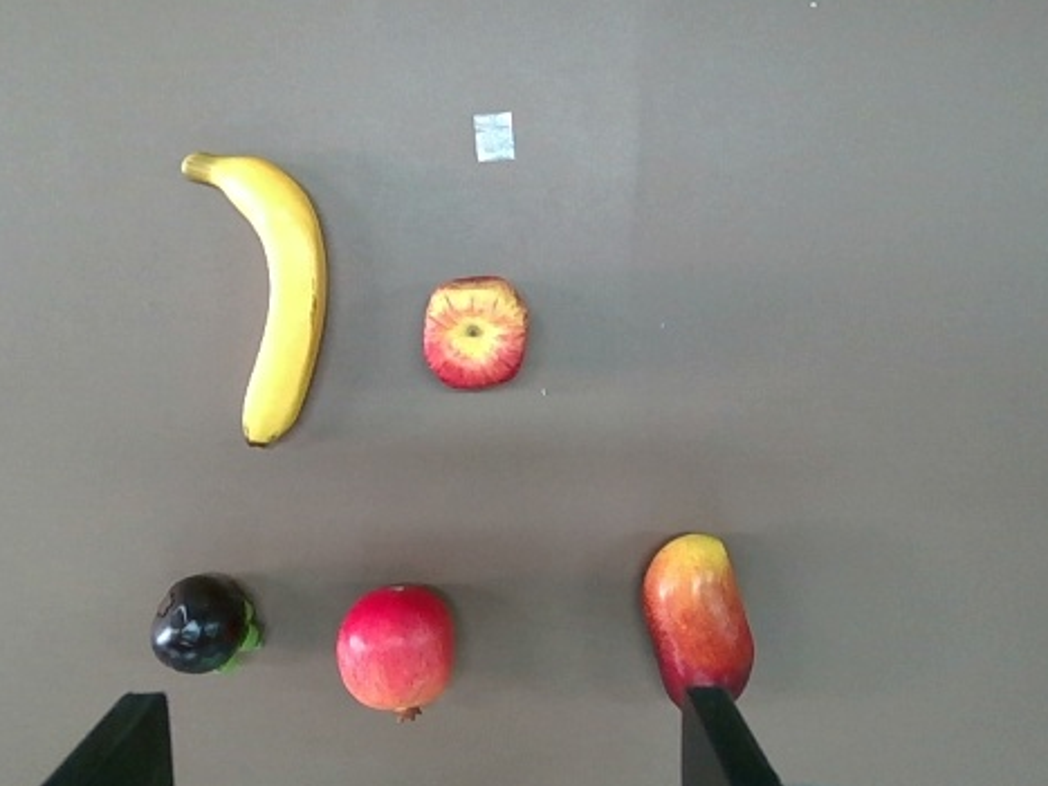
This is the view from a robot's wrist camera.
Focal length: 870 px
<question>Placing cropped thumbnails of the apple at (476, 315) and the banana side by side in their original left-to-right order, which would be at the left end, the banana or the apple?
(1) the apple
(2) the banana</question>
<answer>2</answer>
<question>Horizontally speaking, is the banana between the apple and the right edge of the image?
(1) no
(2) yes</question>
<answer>1</answer>
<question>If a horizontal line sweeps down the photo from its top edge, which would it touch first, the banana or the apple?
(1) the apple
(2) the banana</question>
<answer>2</answer>
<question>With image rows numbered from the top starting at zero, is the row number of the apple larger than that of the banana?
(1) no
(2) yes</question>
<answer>2</answer>
